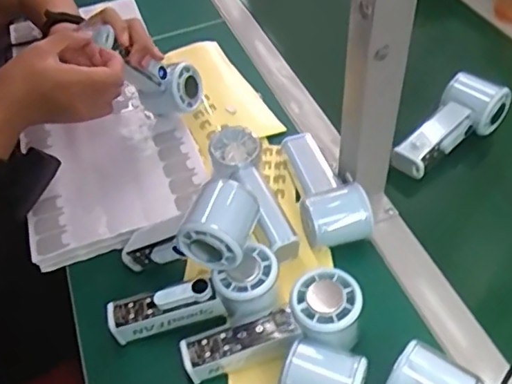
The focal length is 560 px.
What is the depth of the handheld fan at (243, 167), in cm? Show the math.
Edges: (225, 125), (279, 262)
Real span ≈ 14.8 cm
Apparent span = √((279 − 225)² + (262 − 125)²) = 147 px
Depth = focal length × real span ÷ apparent span = 560 × 14.8 ÷ 147 = 56.4 cm
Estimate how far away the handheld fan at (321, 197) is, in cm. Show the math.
Edges: (307, 133), (338, 245)
Real span ≈ 11.9 cm
Apparent span = √((338 − 307)² + (245 − 133)²) = 116 px
Depth = focal length × real span ÷ apparent span = 560 × 11.9 ÷ 116 = 57.4 cm
